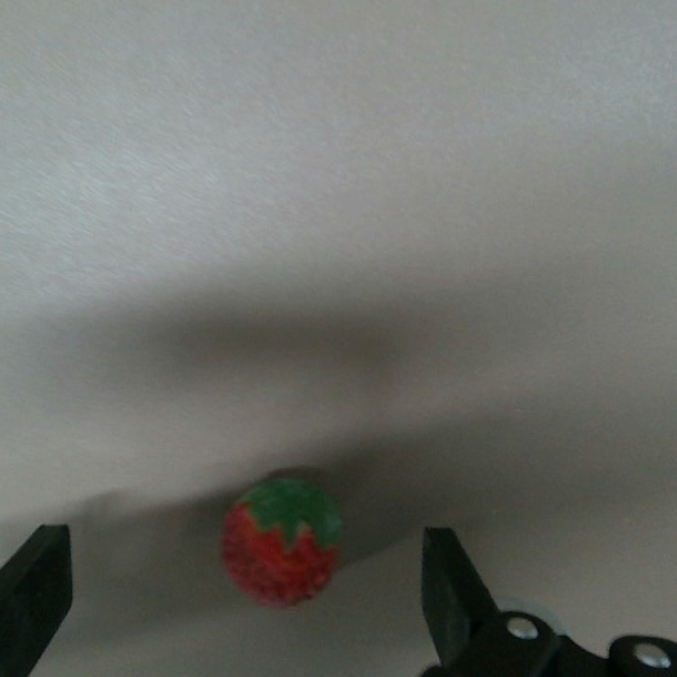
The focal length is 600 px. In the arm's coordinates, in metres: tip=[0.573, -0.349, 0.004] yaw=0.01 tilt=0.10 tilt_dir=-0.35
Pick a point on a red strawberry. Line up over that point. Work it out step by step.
Red strawberry: pixel (283, 530)
Going straight down, the gripper lands at: (248, 540)
Error right in the image ≈ 0.008 m
Error up in the image ≈ 0.012 m
Image right, in the arm's axes = (cos(yaw), sin(yaw)) = (cos(0.01), sin(0.01)) = (1.000, 0.010)
Image up, in the arm's axes = (-sin(yaw), cos(yaw)) = (-0.010, 1.000)
Move = error right * image right + error up * image up = 0.008 * (1.000, 0.010) + 0.012 * (-0.010, 1.000) = (0.008, 0.012) m
New position = tip + move = (0.573, -0.349) + (0.008, 0.012) = (0.581, -0.337) m
Length of the move = sqrt(0.008^2 + 0.012^2) = 0.014 m
Lined up already (within 0.02 m)? 0.014 < 0.02, so yes
